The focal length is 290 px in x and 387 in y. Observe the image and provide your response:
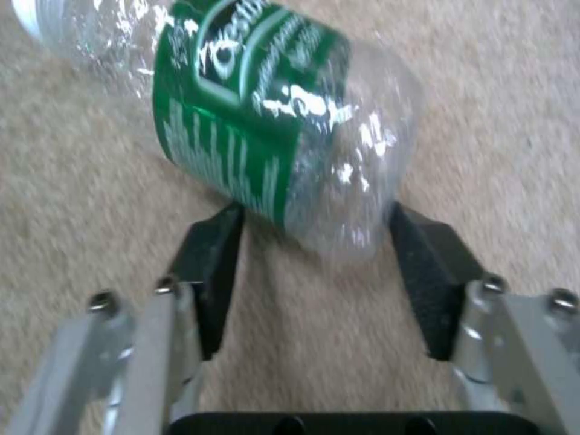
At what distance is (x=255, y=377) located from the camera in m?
0.152

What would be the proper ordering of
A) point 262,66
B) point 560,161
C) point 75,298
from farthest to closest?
point 560,161, point 75,298, point 262,66

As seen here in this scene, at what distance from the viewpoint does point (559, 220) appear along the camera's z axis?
186mm

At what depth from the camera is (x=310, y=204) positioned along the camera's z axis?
12.0 centimetres

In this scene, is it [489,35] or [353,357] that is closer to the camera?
[353,357]

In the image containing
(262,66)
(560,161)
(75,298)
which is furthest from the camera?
(560,161)

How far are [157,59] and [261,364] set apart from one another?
0.118 m

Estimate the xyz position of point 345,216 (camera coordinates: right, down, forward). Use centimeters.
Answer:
(2.2, -0.1, 12.3)

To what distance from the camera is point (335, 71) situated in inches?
4.40

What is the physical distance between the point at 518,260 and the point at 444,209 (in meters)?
0.050

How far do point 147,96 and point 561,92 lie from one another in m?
0.274

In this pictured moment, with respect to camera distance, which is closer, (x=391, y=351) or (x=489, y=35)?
(x=391, y=351)

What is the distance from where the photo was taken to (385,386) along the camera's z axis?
157 mm

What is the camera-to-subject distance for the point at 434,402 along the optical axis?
0.507 feet

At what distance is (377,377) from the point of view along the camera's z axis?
0.519 feet

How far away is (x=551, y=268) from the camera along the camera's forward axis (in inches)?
6.99

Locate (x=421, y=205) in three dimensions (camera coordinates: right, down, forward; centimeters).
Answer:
(7.8, -0.6, 17.7)

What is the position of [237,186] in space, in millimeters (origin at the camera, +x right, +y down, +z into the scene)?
(-23, -10, 126)

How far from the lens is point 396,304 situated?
16.9 centimetres

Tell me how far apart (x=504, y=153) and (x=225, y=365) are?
202 millimetres

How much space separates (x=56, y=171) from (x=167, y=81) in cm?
9.9

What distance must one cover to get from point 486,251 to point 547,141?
0.277ft

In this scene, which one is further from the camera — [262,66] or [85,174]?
[85,174]
